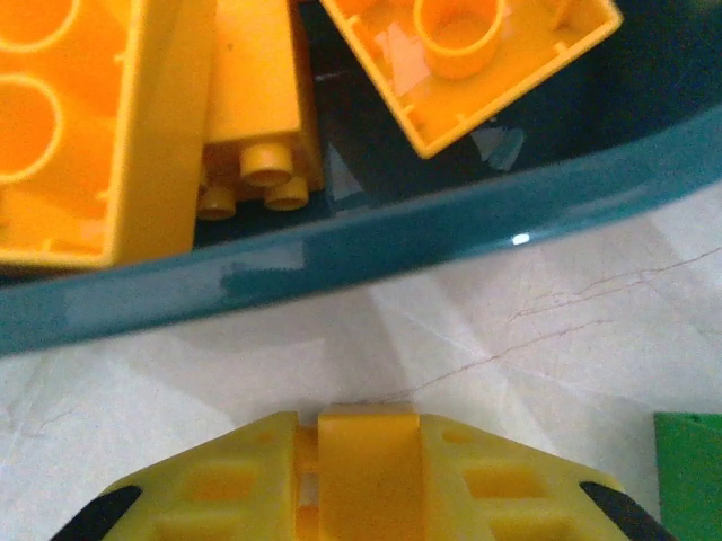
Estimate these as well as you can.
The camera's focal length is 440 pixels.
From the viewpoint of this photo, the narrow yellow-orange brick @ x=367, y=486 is 8 cm away.
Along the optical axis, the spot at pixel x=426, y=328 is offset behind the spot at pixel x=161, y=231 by 4 cm.
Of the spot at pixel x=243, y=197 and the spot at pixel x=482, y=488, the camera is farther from the spot at pixel x=243, y=197.
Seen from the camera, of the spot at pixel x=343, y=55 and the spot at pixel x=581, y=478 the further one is the spot at pixel x=343, y=55.
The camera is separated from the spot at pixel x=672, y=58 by 7 cm.
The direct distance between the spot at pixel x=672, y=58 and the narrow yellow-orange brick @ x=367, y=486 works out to 9 cm.
